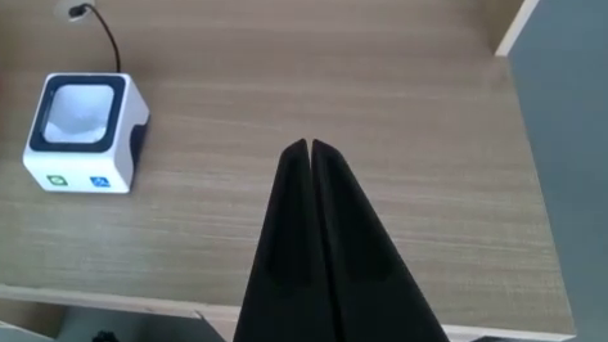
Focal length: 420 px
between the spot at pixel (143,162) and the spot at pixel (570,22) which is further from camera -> the spot at pixel (570,22)
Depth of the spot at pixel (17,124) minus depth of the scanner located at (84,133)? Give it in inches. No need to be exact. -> 3 in
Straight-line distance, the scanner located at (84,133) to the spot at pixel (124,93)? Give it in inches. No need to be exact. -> 2 in
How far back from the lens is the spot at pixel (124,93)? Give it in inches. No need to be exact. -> 15 in
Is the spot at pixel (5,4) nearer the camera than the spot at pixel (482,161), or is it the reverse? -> the spot at pixel (482,161)
